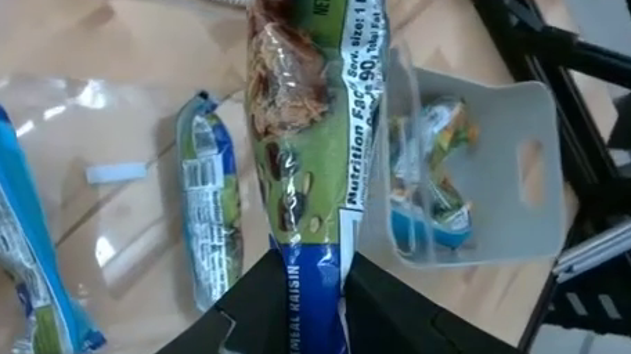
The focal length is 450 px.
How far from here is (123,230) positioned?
241 millimetres

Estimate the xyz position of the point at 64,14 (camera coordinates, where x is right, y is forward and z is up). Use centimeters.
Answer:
(-13.9, 23.6, 9.0)

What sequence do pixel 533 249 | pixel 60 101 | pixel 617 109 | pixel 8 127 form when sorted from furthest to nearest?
pixel 617 109, pixel 533 249, pixel 60 101, pixel 8 127

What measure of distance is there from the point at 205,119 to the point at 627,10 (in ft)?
2.53

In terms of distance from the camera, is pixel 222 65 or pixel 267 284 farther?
pixel 222 65

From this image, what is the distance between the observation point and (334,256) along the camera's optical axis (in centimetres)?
9.1

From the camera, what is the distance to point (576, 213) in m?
0.55

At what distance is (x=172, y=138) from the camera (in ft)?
0.87

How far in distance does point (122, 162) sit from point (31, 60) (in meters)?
0.07

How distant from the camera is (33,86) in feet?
0.73

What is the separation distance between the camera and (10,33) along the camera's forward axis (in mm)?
219

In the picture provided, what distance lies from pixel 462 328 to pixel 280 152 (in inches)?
1.87

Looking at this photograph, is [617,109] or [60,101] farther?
[617,109]

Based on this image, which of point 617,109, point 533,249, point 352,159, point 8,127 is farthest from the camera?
point 617,109

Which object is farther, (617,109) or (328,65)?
(617,109)

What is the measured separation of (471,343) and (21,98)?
0.791 feet

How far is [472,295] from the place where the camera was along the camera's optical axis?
42.1cm

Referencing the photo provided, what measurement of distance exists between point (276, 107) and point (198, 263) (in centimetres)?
17.2

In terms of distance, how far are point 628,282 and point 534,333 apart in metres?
0.20

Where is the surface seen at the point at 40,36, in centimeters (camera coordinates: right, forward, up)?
(-14.7, 22.8, 7.6)

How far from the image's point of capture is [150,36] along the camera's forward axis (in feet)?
0.87

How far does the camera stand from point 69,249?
22.3 centimetres

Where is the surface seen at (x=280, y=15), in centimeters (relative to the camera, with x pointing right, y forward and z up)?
(-0.8, 9.9, 3.5)
